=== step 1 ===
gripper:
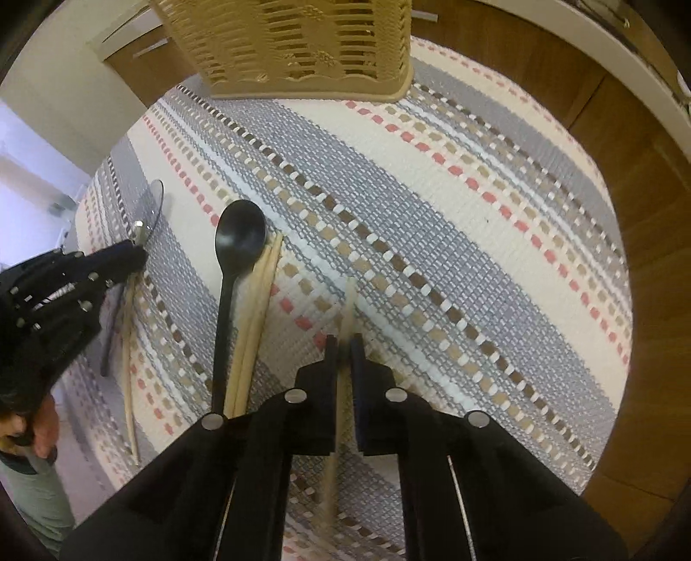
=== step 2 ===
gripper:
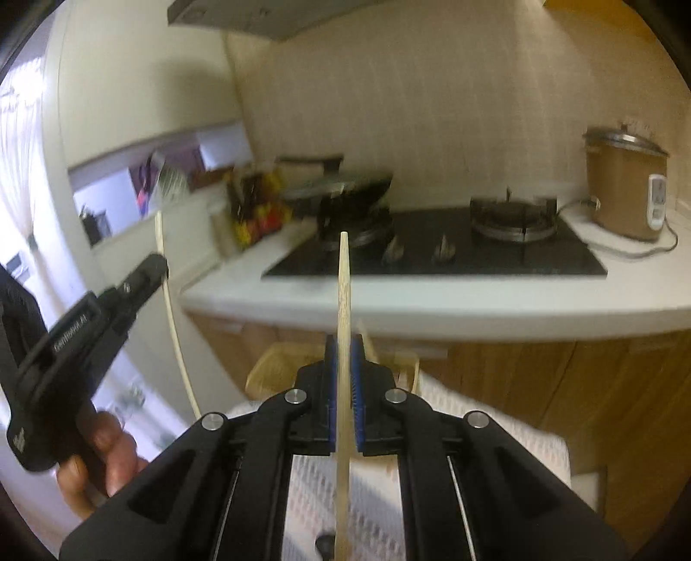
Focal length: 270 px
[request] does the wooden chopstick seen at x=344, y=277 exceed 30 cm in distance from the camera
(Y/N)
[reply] N
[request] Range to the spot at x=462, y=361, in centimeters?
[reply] 40.0 cm
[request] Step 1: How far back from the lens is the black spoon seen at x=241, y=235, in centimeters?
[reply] 13.2 cm
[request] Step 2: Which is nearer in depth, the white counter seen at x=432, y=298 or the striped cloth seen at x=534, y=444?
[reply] The striped cloth
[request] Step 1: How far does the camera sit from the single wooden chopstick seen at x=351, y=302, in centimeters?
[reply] 13.5 cm
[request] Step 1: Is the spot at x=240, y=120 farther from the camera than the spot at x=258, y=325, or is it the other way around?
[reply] The spot at x=240, y=120
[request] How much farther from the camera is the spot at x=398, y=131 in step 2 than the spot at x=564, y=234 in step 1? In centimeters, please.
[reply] 64.0 cm
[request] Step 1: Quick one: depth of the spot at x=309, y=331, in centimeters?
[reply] 13.4 cm
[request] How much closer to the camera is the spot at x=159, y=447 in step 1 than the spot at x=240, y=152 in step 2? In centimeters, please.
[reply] 88.7 cm
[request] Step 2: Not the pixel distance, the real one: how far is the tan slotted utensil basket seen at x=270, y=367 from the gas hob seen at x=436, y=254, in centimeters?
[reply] 34.6 cm
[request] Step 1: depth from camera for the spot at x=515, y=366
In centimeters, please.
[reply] 11.7 cm
